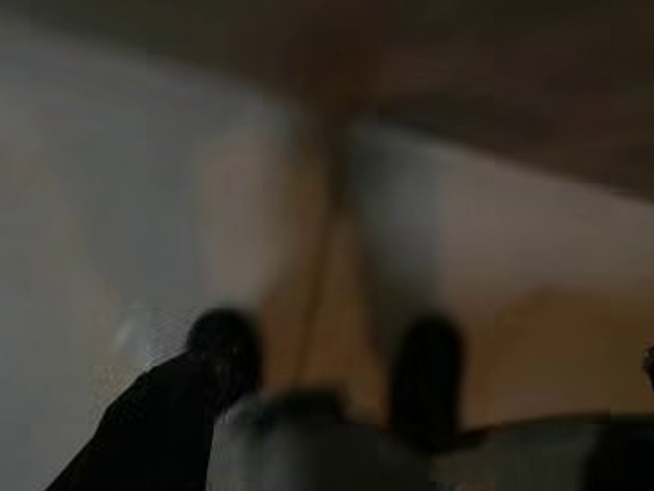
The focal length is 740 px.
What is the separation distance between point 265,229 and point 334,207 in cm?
6.4

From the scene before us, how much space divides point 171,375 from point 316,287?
551 mm

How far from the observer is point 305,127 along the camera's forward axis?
641 mm

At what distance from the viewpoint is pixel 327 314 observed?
2.157 ft

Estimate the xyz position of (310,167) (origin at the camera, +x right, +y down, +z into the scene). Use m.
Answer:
(-0.013, -0.067, 0.645)

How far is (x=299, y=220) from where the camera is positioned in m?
0.645

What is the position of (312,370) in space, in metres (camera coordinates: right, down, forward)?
(-0.012, 0.111, 0.657)

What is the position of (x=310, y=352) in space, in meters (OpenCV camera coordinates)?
(-0.014, 0.095, 0.655)

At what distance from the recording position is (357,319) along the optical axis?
0.667 meters

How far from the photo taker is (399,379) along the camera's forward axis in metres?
0.685

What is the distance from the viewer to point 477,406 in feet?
2.333

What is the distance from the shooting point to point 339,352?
26.11 inches

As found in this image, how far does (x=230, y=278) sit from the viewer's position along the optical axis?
631 mm

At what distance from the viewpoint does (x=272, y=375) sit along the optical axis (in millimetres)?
648
